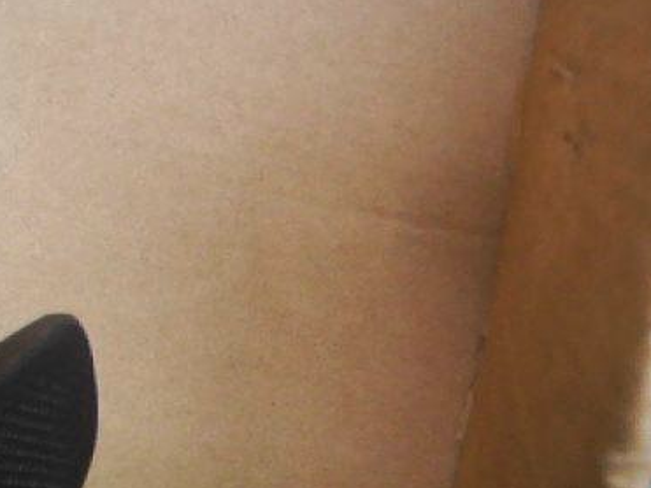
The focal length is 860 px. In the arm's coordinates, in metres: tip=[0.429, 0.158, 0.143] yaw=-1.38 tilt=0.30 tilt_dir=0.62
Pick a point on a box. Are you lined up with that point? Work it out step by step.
Box: at (320, 79)
Spot straight below the gripper: (452, 282)
Error right in the image ≈ -0.028 m
Error up in the image ≈ 0.041 m
Image right, in the arm's axes = (cos(yaw), sin(yaw)) = (cos(-1.38), sin(-1.38)) = (0.190, -0.982)
Image up, in the arm's axes = (-sin(yaw), cos(yaw)) = (0.982, 0.190)
Move = error right * image right + error up * image up = -0.028 * (0.190, -0.982) + 0.041 * (0.982, 0.190) = (0.035, 0.035) m
Target = tip + move = (0.429, 0.158) + (0.035, 0.035) = (0.464, 0.193) m
Distance to move = sqrt(0.035^2 + 0.035^2) = 0.049 m
Lined up (within 0.02 m)? 0.049 >= 0.02, so no
